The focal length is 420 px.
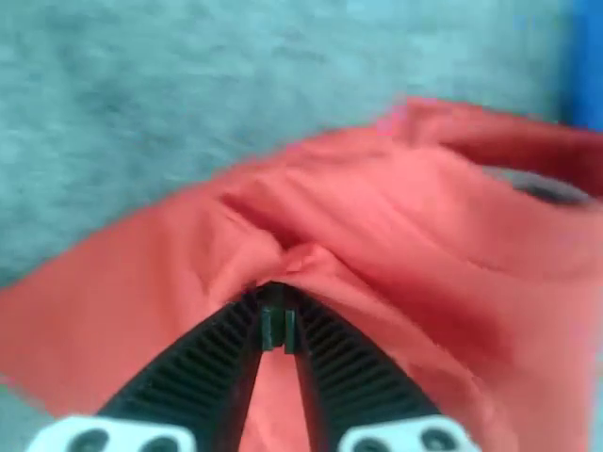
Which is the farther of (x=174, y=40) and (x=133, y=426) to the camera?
(x=174, y=40)

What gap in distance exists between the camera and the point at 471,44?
10.8cm

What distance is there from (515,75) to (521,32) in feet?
0.03

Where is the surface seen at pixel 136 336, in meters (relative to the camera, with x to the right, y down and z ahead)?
(-0.060, 0.038, 0.146)

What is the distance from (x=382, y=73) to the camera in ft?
0.36

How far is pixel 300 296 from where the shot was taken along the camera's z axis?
0.12m

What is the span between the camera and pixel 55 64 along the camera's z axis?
11.2 cm

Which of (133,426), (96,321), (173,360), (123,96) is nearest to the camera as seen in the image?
(133,426)

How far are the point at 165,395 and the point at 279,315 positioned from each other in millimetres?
41

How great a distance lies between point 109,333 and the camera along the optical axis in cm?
14.5

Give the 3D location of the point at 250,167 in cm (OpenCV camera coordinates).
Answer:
(-1.7, -1.7, 12.0)

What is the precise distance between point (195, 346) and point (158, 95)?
6.7 cm

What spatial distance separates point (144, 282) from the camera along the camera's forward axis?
0.14 meters

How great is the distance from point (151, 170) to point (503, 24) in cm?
10.2

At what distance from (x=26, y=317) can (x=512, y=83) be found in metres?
0.17

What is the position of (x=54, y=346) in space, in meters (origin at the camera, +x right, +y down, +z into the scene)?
(-0.089, 0.041, 0.148)

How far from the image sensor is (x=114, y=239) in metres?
0.13

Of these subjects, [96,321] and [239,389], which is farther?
[96,321]

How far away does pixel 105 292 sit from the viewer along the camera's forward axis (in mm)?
138

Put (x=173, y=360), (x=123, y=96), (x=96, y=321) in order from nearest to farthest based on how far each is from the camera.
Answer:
(x=173, y=360), (x=123, y=96), (x=96, y=321)

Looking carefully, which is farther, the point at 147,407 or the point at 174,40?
the point at 174,40

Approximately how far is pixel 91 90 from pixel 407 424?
0.366 ft

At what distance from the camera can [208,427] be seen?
0.255 feet
